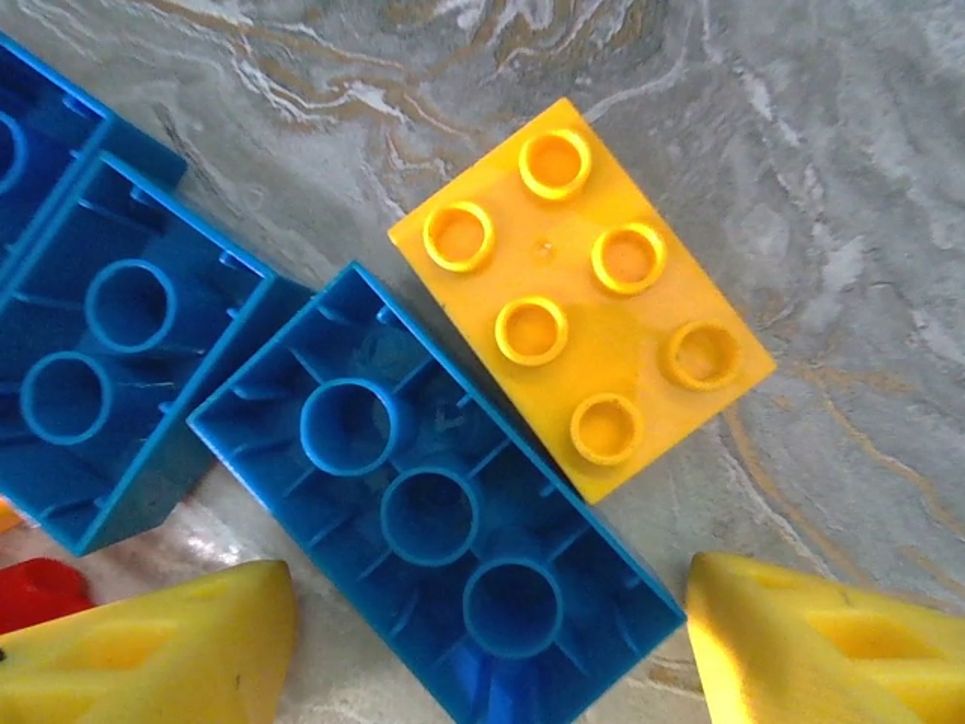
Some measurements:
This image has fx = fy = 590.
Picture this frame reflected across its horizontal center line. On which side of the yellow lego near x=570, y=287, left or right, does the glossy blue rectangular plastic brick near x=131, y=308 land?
left

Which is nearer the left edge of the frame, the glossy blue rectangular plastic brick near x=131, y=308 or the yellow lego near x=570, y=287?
the glossy blue rectangular plastic brick

